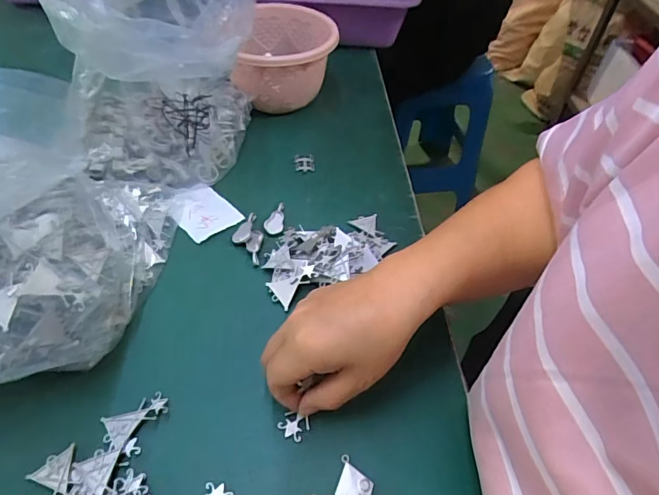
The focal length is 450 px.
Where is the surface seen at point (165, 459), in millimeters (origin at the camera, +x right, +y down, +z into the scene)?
(-109, 140, 297)

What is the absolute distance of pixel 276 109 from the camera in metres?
0.56

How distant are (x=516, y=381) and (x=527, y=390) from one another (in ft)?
0.04

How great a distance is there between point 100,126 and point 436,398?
44.0 centimetres

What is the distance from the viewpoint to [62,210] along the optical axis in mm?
338

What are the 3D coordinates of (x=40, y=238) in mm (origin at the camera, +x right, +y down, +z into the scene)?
(-207, -7, 321)

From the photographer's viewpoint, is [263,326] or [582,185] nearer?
[582,185]

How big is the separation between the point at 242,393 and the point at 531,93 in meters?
1.63

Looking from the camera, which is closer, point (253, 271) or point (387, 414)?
point (387, 414)

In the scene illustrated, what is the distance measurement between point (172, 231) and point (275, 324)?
147mm

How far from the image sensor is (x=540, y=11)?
1.56 metres

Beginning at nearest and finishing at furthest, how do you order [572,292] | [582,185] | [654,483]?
[654,483], [572,292], [582,185]

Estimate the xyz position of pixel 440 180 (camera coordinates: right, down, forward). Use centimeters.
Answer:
(32.0, -19.3, 129.3)

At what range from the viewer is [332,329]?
0.920ft

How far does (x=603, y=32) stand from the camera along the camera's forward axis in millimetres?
1276

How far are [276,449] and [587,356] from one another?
0.670 ft

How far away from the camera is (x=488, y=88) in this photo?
1.11 m

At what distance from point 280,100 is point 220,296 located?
0.27 meters

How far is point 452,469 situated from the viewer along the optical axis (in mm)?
302

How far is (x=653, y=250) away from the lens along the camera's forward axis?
0.602 ft

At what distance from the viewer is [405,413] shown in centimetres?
32.5

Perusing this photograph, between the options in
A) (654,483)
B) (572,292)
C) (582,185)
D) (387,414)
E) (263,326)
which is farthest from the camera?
(263,326)

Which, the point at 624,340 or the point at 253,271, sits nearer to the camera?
the point at 624,340
